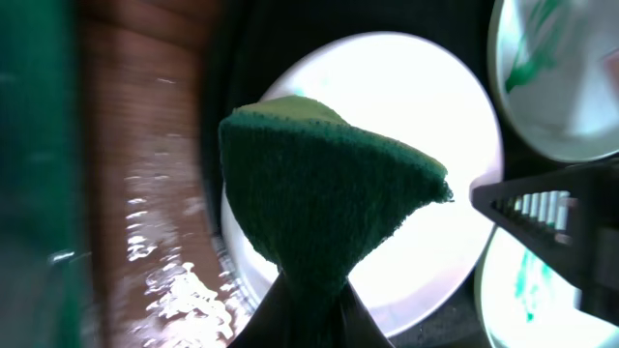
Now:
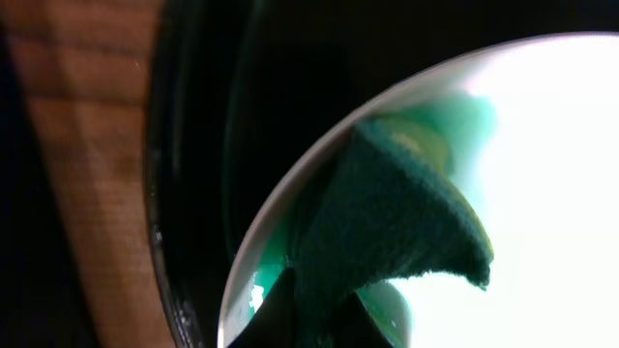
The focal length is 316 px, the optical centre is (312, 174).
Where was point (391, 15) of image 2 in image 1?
[311, 20]
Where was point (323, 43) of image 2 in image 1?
[274, 27]
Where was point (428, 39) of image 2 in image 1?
[329, 37]
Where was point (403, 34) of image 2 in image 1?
[317, 31]
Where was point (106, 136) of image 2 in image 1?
[130, 56]
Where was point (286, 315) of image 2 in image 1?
on the gripper
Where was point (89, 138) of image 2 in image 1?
[117, 55]
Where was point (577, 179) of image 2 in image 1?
[400, 127]
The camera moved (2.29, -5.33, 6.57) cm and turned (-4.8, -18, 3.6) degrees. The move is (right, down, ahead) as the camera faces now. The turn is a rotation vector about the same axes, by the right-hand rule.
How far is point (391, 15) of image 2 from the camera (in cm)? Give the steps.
In image 1: (311, 20)
Lens distortion: small
With the camera's turn undone = (311, 20) rotated by (4.8, 18, -3.6) degrees = (404, -25)
Parallax in y = -25 - 15 = -40 px
Pixels from centre = -25 - 174 = -199 px
Depth = (focal length × move down - pixels from centre × move ahead) / parallax = (316 × (-5.33) - (-199) × 6.57) / (-40) = (-1684.28 - (-1307.43)) / (-40) = -376.85 / (-40) = 9.4 cm
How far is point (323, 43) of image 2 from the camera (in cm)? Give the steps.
In image 1: (274, 27)
Lens distortion: small
With the camera's turn undone = (274, 27) rotated by (4.8, 18, -3.6) degrees = (364, -8)
Parallax in y = -8 - 43 = -51 px
Pixels from centre = -8 - 174 = -182 px
Depth = (focal length × move down - pixels from centre × move ahead) / parallax = (316 × (-5.33) - (-182) × 6.57) / (-51) = (-1684.28 - (-1195.74)) / (-51) = -488.54 / (-51) = 9.6 cm
